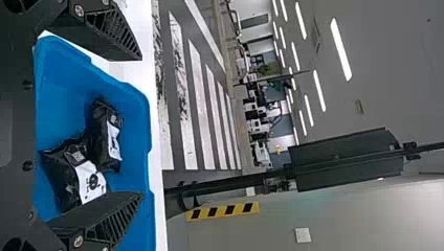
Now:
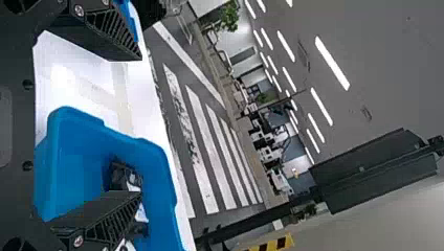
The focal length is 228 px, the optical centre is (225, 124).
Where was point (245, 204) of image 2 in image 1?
[224, 168]
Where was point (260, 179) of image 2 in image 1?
[243, 148]
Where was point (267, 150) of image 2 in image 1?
[257, 122]
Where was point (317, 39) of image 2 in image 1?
[333, 21]
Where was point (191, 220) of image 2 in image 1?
[168, 171]
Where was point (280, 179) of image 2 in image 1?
[262, 152]
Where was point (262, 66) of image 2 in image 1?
[272, 37]
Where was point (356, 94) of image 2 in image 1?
[355, 86]
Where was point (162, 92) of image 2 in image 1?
[164, 42]
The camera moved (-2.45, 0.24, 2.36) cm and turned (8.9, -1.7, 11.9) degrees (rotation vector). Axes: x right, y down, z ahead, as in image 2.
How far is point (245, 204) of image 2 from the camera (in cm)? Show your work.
Same point in image 1: (224, 168)
Lens distortion: small
Corrected for the turn = (224, 168) rotated by (-8.9, 1.7, -11.9) degrees = (244, 204)
Disparity in x = 244 - 245 = -1 px, too small to triangulate
Depth: about 437.6 cm
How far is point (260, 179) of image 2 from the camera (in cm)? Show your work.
Same point in image 1: (243, 148)
Lens distortion: small
Corrected for the turn = (243, 148) rotated by (-8.9, 1.7, -11.9) degrees = (259, 179)
Disparity in x = 259 - 260 = -1 px, too small to triangulate
Depth: about 727.5 cm
